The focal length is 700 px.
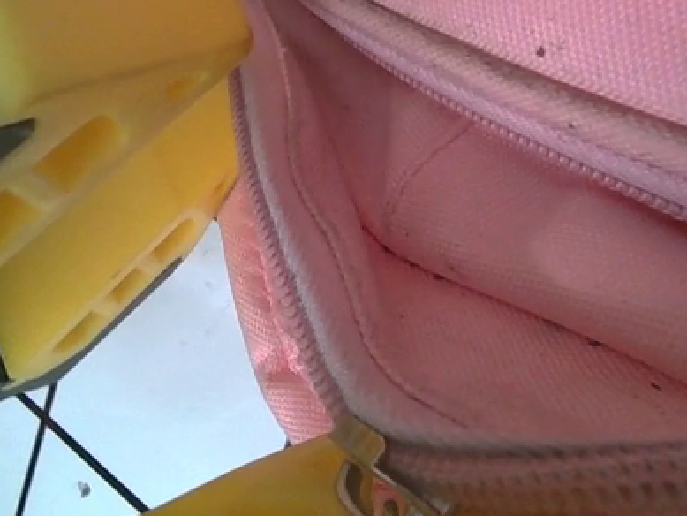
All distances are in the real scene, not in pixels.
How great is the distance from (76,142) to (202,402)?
0.145 m

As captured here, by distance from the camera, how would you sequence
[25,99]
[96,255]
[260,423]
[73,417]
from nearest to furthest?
[25,99] → [96,255] → [260,423] → [73,417]

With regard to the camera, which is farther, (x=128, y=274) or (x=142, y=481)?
(x=142, y=481)

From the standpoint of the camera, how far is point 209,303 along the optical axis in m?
0.211

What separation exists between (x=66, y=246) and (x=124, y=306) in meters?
0.021

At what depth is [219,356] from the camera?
21.0cm

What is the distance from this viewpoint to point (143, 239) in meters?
0.122

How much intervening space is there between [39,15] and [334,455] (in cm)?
5.7

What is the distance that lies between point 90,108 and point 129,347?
0.171m

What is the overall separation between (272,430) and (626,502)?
0.476 ft

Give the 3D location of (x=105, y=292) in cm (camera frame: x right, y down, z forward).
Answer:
(-4.1, 0.6, 12.4)

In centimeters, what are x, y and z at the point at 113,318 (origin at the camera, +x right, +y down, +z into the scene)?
(-4.5, 1.2, 14.0)

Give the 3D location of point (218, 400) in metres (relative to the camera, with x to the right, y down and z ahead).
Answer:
(-0.037, 0.042, 0.211)

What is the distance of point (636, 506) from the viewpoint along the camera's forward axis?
0.064m

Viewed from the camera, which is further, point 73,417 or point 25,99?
point 73,417

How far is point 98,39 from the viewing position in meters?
0.070

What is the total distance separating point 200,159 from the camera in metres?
0.122

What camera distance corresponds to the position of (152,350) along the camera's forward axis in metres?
0.226

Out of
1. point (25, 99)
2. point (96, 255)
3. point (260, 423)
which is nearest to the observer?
point (25, 99)

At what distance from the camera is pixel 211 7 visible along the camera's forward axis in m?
0.086

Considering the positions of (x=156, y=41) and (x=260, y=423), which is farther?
(x=260, y=423)

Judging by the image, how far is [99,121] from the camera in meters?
0.081

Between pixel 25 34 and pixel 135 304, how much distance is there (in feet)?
0.281
